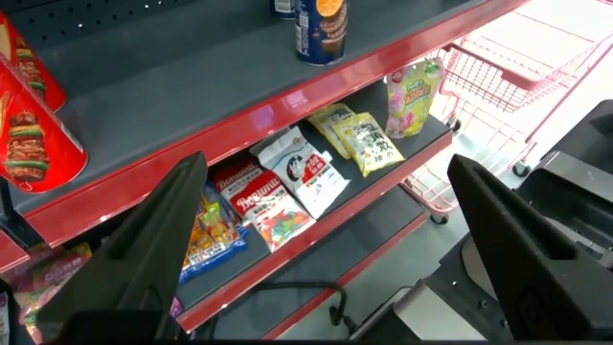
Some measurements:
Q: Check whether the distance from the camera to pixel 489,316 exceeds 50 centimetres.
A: no
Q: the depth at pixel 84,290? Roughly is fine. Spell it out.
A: seven centimetres
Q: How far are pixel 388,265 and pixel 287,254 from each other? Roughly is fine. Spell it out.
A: fifty-nine centimetres
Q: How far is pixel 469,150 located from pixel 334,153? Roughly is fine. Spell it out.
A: eighty-nine centimetres
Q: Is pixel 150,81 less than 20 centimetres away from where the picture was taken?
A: no
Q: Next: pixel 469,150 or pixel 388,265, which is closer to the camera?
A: pixel 388,265
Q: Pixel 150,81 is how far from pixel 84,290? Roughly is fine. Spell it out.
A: thirty-nine centimetres
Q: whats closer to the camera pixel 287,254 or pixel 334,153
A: pixel 287,254
